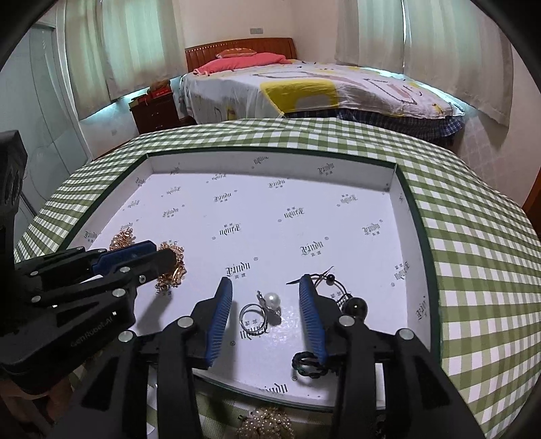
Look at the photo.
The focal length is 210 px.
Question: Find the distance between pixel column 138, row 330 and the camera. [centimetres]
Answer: 12.1 cm, roughly.

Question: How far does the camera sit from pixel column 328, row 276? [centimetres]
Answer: Somewhere near 13.7 cm.

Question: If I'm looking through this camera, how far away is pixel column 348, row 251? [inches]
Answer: That's 6.0 in.

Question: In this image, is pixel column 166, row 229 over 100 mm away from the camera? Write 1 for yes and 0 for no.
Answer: 1

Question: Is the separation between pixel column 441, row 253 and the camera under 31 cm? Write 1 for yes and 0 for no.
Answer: 1

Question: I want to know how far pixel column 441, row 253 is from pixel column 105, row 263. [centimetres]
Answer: Best guess: 27.6 cm.

